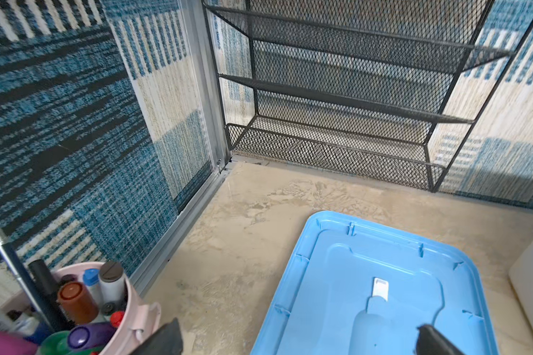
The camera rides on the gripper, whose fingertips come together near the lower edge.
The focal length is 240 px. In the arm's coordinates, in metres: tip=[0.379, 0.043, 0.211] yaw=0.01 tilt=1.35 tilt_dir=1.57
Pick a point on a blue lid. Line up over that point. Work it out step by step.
Blue lid: pixel (370, 281)
Going straight down, the gripper lands: below the image
Offset right in the image ~ 0.109 m
Offset up in the image ~ 0.144 m
Image right, in the arm's axes = (cos(yaw), sin(yaw)) = (cos(0.01), sin(0.01)) = (1.000, 0.010)
Image up, in the arm's axes = (-sin(yaw), cos(yaw)) = (-0.010, 1.000)
Move = offset right * image right + offset up * image up = 0.109 * (1.000, 0.010) + 0.144 * (-0.010, 1.000) = (0.108, 0.145) m
Target = tip + move = (0.379, 0.043) + (0.108, 0.145) = (0.487, 0.188) m
Distance to move = sqrt(0.108**2 + 0.145**2) = 0.181 m
Lined up already (within 0.02 m)? 0.181 >= 0.02, so no
